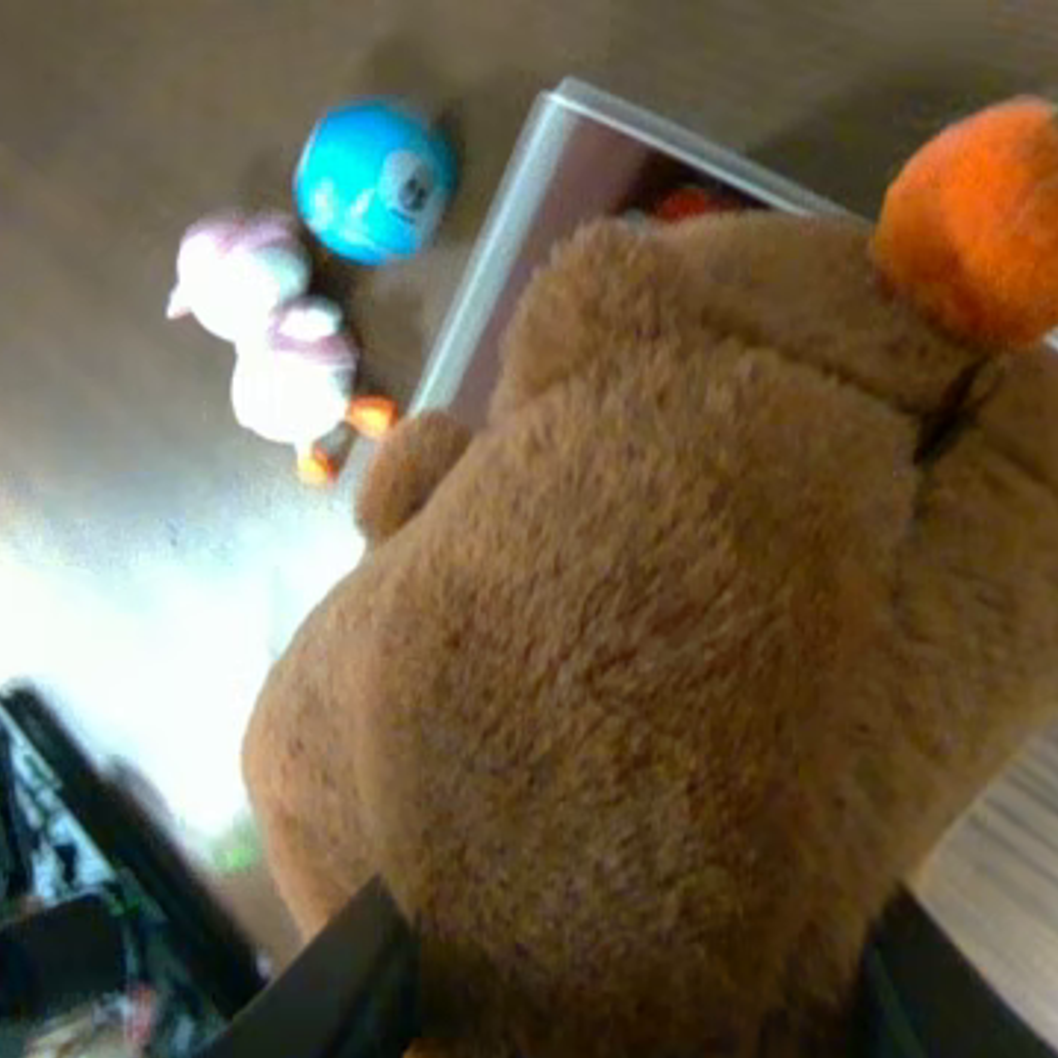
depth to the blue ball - 14.7 in
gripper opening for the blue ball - 2.2 in
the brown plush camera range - 3.0 in
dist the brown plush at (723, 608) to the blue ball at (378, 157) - 13.7 in
